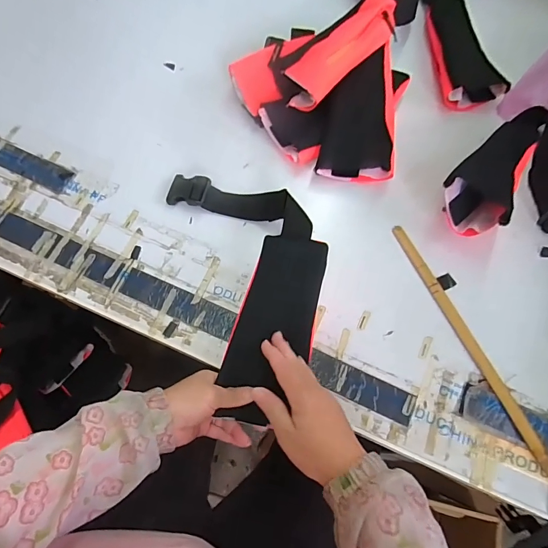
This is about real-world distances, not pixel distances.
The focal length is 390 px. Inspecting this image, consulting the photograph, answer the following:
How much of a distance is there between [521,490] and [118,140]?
2.254 feet

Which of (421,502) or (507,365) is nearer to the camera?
(421,502)

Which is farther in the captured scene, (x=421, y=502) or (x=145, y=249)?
(x=145, y=249)

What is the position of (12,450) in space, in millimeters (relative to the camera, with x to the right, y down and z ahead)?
(-228, 154, 317)

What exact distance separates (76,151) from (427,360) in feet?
1.87

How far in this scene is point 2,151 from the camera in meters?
0.57

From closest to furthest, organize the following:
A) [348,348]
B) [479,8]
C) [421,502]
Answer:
[421,502] → [348,348] → [479,8]

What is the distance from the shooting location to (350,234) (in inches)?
22.17

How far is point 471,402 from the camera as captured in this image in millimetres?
475

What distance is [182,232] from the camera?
53.9cm

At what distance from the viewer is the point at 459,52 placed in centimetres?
66.3

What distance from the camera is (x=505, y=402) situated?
47.6 centimetres

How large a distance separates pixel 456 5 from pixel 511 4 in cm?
13.6

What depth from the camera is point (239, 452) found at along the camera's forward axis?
1098 mm

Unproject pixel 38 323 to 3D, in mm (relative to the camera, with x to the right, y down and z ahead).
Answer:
(-381, 81, 603)

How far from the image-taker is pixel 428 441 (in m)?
0.46

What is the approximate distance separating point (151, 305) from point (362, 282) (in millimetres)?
279

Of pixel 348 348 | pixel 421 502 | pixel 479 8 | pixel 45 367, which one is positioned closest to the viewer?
pixel 421 502

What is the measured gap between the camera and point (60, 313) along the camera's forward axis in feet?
2.08

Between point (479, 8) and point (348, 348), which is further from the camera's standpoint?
point (479, 8)

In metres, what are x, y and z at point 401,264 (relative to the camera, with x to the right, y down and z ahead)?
(0.170, -0.012, 0.546)

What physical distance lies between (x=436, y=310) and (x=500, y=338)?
0.08 metres

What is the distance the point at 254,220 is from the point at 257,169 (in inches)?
3.51
